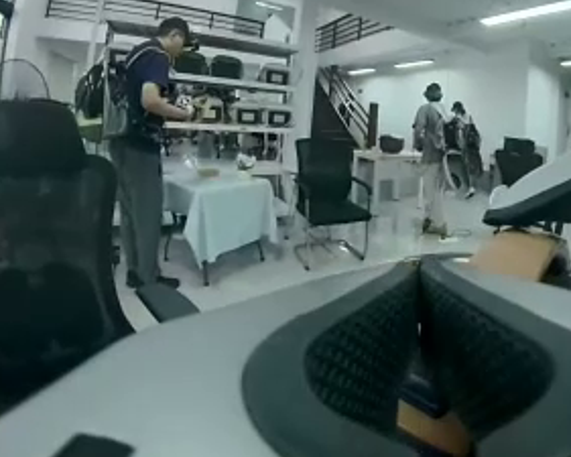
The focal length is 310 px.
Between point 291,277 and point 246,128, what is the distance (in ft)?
4.689

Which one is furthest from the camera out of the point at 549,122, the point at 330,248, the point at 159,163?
the point at 549,122

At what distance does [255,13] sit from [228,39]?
6.176m

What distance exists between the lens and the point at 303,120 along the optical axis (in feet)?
10.597

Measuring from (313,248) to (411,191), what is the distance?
1.620 meters

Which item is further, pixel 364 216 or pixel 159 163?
pixel 364 216

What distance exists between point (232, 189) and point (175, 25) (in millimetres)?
1109

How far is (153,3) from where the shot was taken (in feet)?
19.527

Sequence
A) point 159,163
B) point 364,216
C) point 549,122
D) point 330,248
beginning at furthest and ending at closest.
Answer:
1. point 549,122
2. point 330,248
3. point 364,216
4. point 159,163

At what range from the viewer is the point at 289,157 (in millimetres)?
3438

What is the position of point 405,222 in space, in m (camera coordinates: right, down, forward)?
(1.298, -0.019, 3.324)

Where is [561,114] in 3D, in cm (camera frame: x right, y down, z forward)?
(449.0, -162.5, 342.7)

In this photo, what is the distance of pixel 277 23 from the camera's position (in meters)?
6.977

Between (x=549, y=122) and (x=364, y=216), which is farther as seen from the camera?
(x=549, y=122)

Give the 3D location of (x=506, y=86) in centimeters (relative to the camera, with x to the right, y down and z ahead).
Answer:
(319.5, -198.4, 335.6)

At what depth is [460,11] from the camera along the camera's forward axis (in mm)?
2887

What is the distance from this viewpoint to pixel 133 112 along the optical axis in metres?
1.728

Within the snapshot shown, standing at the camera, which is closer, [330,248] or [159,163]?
[159,163]

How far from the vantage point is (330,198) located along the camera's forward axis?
2.559 m

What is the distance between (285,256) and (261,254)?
0.661 feet

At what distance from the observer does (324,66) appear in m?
5.729

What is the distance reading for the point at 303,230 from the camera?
3156 mm

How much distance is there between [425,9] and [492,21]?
1218 millimetres
